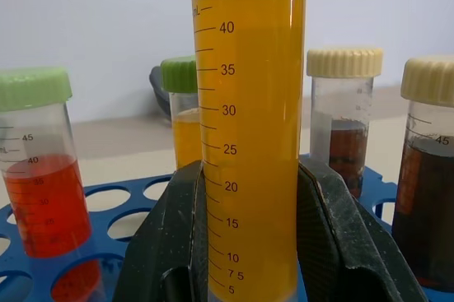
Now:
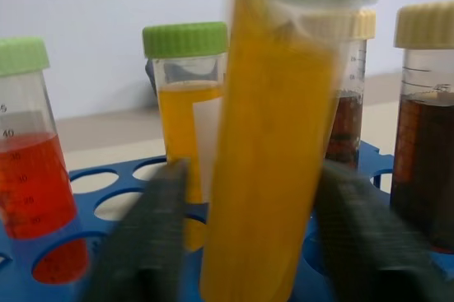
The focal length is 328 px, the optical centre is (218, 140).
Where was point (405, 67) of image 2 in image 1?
[410, 115]
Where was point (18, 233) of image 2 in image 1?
[37, 252]
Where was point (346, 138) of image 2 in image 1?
[351, 164]
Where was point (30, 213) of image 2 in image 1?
[49, 234]
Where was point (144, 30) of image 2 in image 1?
[163, 63]
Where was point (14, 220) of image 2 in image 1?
[34, 241]
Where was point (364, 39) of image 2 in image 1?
[371, 77]
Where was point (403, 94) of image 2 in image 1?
[407, 139]
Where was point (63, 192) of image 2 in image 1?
[79, 214]
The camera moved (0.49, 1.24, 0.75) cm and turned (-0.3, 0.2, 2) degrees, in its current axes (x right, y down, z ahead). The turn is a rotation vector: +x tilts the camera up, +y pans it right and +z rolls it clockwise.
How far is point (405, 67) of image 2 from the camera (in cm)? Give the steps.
Same point in image 1: (410, 115)
Lens distortion: small
Without the rotation = (410, 115) rotated by (0.3, -0.2, -2) degrees = (408, 107)
Parallax in y = 107 - 67 = 40 px
Pixels from centre = 107 - 140 = -33 px
Depth = (focal length * move down - pixels from centre * move ahead) / parallax = (328 * 1.24 - (-33) * 0.75) / 40 = (406.72 - (-24.75)) / 40 = 431.47 / 40 = 10.8 cm
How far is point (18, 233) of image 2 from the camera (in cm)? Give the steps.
Same point in image 1: (37, 252)
Lens distortion: small
Without the rotation = (37, 252) rotated by (0.3, -0.2, -2) degrees = (40, 257)
Parallax in y = 257 - 233 = 24 px
Pixels from centre = 257 - 140 = 117 px
Depth = (focal length * move down - pixels from centre * move ahead) / parallax = (328 * 1.24 - 117 * 0.75) / 24 = (406.72 - 87.75) / 24 = 318.97 / 24 = 13.3 cm
